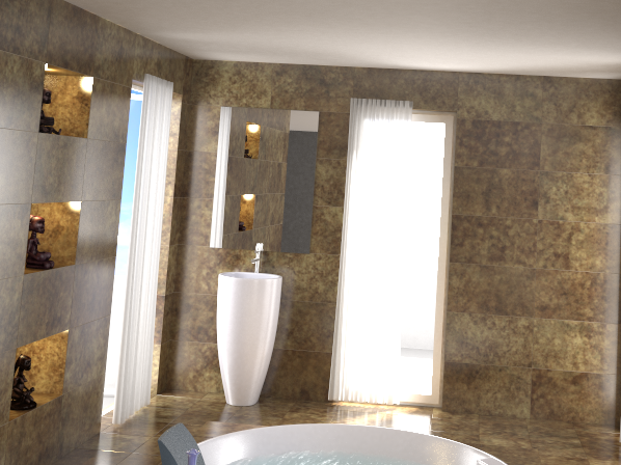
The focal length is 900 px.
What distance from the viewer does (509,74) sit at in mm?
6567

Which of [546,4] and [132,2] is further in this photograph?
[132,2]

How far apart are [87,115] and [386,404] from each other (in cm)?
306

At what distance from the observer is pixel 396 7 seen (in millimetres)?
4307

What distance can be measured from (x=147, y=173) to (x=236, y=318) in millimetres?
1213

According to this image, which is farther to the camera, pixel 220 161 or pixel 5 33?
pixel 220 161

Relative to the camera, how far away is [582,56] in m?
5.45

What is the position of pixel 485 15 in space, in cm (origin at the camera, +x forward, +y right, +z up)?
(432, 87, 108)

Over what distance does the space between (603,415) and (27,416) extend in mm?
3909

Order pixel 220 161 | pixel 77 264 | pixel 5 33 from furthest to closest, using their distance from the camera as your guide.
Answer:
pixel 220 161
pixel 77 264
pixel 5 33

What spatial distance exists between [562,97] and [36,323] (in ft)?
12.8

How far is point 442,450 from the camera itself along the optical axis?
528cm

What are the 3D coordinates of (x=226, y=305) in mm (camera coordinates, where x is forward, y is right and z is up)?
(6604, -581, -497)

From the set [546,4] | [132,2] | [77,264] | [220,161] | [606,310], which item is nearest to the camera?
[546,4]

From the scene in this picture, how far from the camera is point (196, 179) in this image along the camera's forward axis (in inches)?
277

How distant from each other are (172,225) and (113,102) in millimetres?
1537

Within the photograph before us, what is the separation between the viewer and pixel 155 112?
6.17 meters

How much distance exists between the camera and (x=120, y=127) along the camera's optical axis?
5.74 metres

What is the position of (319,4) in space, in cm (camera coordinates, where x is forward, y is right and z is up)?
(438, 4, 113)

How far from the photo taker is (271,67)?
22.6ft

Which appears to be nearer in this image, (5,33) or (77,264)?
(5,33)

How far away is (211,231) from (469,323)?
2.06 meters

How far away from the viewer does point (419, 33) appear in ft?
16.5
